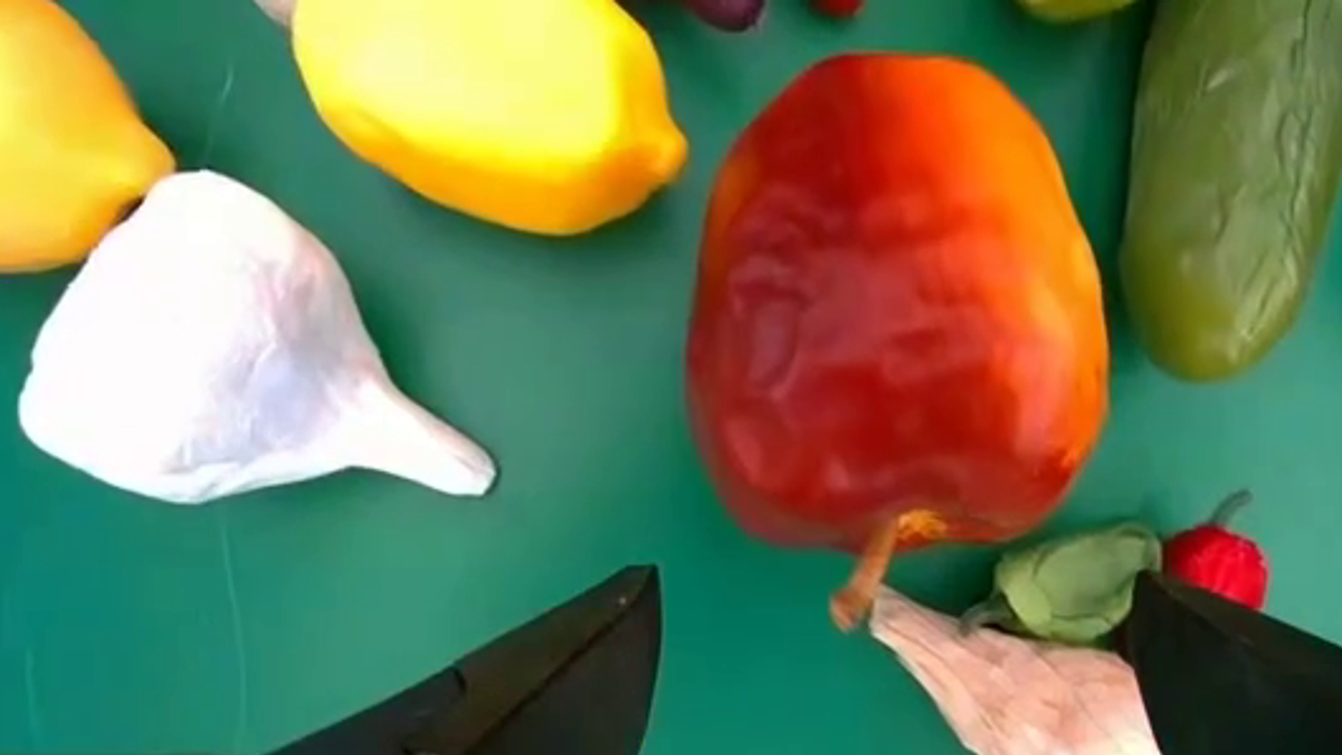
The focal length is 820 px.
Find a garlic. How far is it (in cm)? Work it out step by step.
Position in the image: (211, 391)
Endpoints: (164, 500), (353, 303)
Size in pixels = sqrt((353 - 164)**2 + (500 - 303)**2) = 273 px
Actual size ~ 4.4 cm
Depth = focal length * actual size / size in pixels = 820 * 4.4 / 273 = 13.2 cm
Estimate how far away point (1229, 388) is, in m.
0.21
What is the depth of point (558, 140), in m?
0.14
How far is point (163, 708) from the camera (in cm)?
16.2
